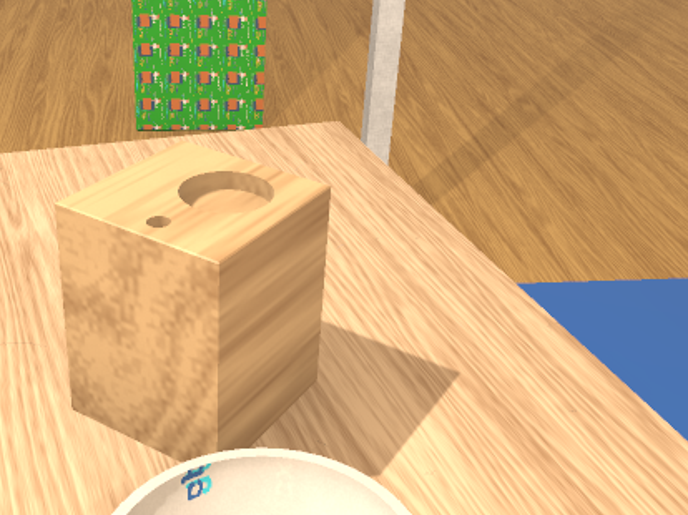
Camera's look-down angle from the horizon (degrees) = 30
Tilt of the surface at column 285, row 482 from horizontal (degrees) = 51
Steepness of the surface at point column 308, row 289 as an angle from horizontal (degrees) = 90
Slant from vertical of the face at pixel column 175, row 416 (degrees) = 0
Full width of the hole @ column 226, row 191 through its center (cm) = 3.0
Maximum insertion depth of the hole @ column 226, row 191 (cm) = 0.7
